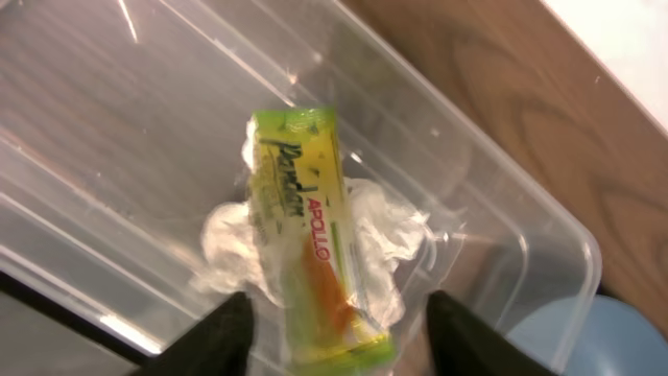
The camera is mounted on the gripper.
[request] distance from the point at column 446, row 286 to the point at column 610, row 120? [centimetres] No need to be exact. Answer in JSON.
[reply] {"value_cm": 23}
[request] Find which of the point at column 139, row 282 and the point at column 610, row 120 lies farther from the camera. Answer in JSON.
[reply] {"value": "point at column 610, row 120"}
[request] So how far away from us is the point at column 446, row 286 in this picture? [centimetres] No need to be exact. Answer in JSON.
[reply] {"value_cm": 25}
[request] Depth order question: does the point at column 447, row 63 come after the point at column 111, row 196 going away from the camera? Answer in JSON.
[reply] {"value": true}
[request] how far apart the point at column 447, row 63 and the point at column 139, row 282
[centimetres] No need to be exact. Answer in JSON.
[reply] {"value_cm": 26}
[request] Roughly how far is the point at column 90, row 276 from the point at column 111, row 196 in the actual scene? [centimetres] No need to be exact. Answer in JSON.
[reply] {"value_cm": 4}
[request] From the camera, how far is the point at column 90, row 276? [centimetres] No need to be exact. Answer in JSON.
[reply] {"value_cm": 18}
